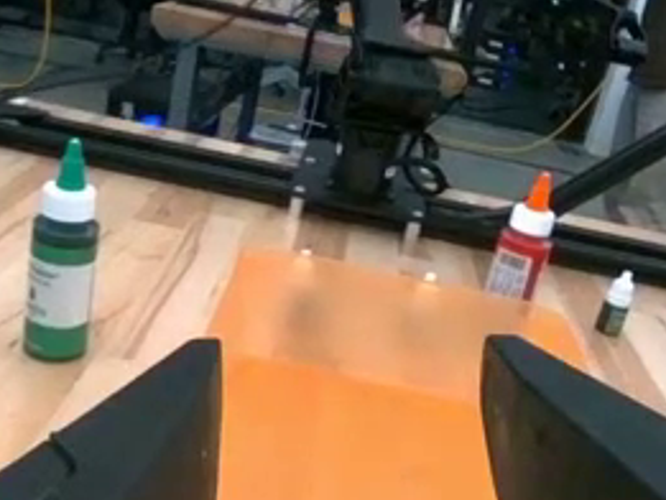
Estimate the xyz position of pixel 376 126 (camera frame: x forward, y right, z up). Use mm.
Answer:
(745, 37, 111)

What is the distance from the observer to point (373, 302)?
49.7 centimetres

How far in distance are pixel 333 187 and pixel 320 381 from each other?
1.042 feet

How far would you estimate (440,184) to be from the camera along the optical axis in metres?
0.78

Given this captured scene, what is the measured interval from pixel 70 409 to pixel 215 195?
377 mm

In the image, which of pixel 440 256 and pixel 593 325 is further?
pixel 440 256

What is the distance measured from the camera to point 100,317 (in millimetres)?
501

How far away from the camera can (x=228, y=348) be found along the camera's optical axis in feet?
1.64

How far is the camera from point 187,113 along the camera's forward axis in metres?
2.19

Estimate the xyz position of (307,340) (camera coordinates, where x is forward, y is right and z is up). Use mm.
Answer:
(510, -17, -56)

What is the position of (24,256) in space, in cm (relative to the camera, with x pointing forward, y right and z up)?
(55.4, -21.2, -0.4)

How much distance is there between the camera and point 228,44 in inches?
77.29

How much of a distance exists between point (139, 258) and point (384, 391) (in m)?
0.21

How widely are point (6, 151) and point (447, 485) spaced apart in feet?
1.76

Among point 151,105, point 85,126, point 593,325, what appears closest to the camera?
point 593,325

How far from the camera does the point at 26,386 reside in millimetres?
418

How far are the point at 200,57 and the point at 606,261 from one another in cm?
161.0

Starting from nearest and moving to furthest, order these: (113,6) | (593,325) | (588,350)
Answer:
(588,350) < (593,325) < (113,6)

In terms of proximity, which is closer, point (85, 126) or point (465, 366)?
point (465, 366)

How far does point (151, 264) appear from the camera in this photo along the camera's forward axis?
591mm

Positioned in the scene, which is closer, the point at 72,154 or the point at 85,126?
the point at 72,154

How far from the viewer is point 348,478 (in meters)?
0.41

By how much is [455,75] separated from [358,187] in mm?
135
